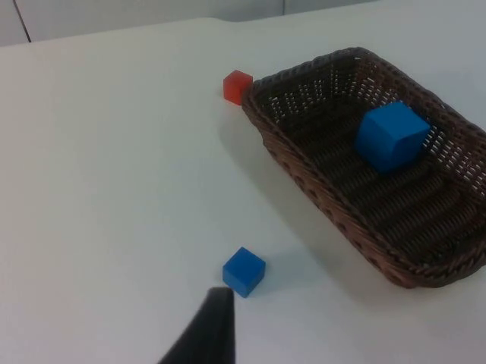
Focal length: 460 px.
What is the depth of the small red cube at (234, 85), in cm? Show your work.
Real span ≈ 4.1 cm
Edge pixels: (227, 101), (242, 72)
Span in pixels = √((242 - 227)² + (101 - 72)²) = 33 px
Distance from the camera = focal length × real span / span in pixels = 460 × 4.1 / 33 = 57.2 cm
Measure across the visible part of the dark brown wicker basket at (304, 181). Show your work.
Real span ≈ 18.1 cm
Edge pixels: (317, 207), (436, 96)
Span in pixels = √((436 - 317)² + (207 - 96)²) = 163 px
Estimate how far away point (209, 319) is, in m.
0.096
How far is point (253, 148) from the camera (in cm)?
55.2
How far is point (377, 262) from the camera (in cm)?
43.6
